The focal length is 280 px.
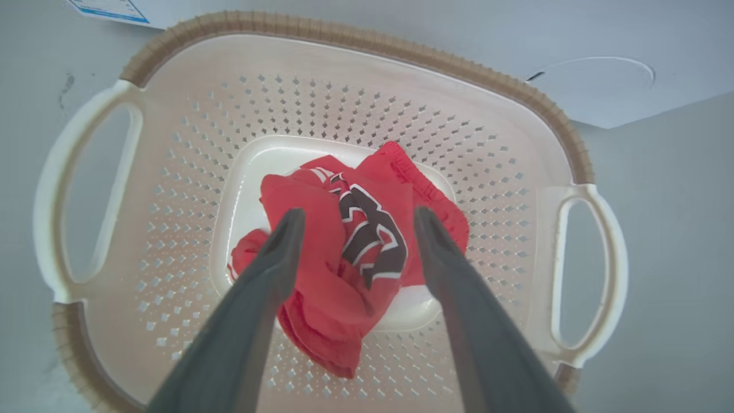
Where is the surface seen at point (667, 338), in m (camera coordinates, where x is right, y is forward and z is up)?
(0.414, 0.361, -0.191)

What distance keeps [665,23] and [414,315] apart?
0.319 metres

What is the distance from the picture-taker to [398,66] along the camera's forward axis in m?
0.190

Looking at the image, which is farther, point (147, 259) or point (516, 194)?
point (516, 194)

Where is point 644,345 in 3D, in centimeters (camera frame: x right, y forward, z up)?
(37.4, 35.6, -19.6)

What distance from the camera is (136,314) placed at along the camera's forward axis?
0.173m

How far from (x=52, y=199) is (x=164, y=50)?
3.83 inches

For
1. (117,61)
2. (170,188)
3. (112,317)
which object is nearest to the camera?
(112,317)

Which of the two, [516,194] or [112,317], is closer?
[112,317]

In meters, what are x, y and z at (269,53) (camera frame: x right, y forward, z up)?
(-0.065, 0.190, 0.098)

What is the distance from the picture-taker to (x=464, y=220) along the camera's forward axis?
0.308m

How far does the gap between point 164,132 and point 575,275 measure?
45.5cm

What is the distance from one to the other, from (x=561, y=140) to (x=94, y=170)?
45.5cm

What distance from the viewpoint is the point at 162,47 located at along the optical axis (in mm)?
155

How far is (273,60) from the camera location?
7.73 inches

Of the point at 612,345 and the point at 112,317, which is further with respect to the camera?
the point at 612,345

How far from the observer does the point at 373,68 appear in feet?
0.643

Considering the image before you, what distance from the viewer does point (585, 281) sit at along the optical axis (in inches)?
13.89

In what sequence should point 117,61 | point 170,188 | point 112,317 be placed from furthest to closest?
point 117,61 > point 170,188 > point 112,317

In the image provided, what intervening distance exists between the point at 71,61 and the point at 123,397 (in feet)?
1.284

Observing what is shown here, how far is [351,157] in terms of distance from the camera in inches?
12.57

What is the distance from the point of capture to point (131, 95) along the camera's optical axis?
0.491 feet
